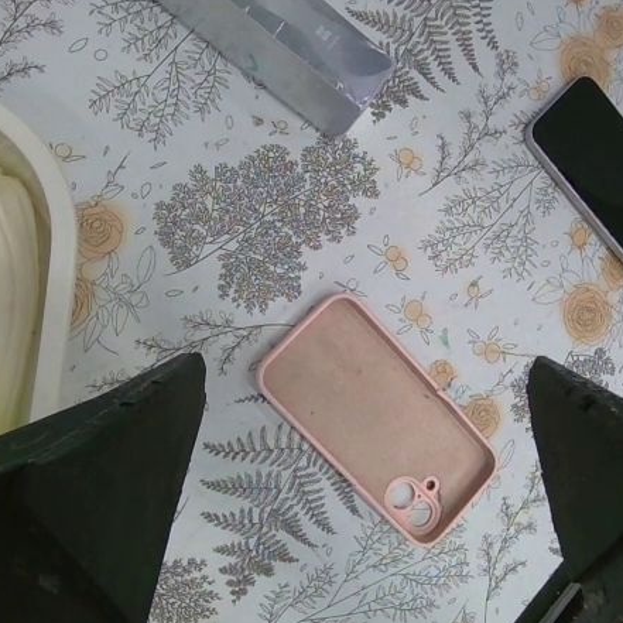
the phone case at x=341, y=379 grasp width ... 8 cm
the phone case at x=341, y=379 camera range ... 32 cm
